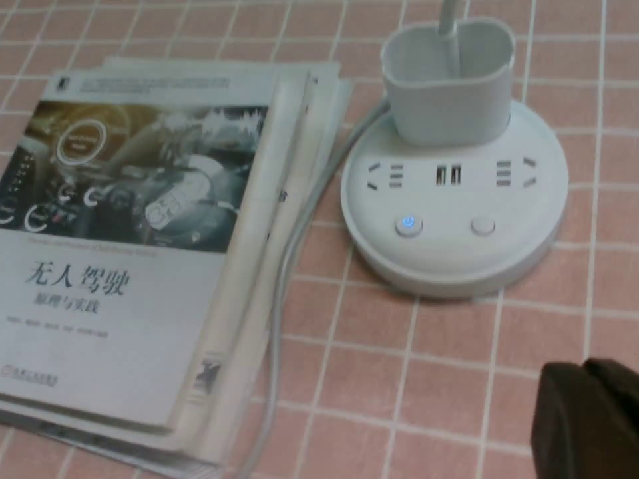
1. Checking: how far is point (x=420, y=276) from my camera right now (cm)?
From the lens, point (x=420, y=276) is about 33.9 cm away.
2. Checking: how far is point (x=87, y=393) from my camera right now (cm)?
From the lens, point (x=87, y=393) is about 34.2 cm away.
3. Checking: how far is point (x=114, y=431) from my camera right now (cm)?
From the lens, point (x=114, y=431) is about 33.5 cm away.
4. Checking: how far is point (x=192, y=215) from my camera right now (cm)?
From the lens, point (x=192, y=215) is about 38.1 cm away.
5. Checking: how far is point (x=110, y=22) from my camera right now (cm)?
From the lens, point (x=110, y=22) is about 53.0 cm away.
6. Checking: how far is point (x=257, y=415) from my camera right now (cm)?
From the lens, point (x=257, y=415) is about 35.1 cm away.
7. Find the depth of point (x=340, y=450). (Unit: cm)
The distance between the lens and point (x=340, y=450) is 33.2 cm.
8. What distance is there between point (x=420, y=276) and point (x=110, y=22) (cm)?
The real-world distance between point (x=420, y=276) and point (x=110, y=22) is approximately 36.8 cm.
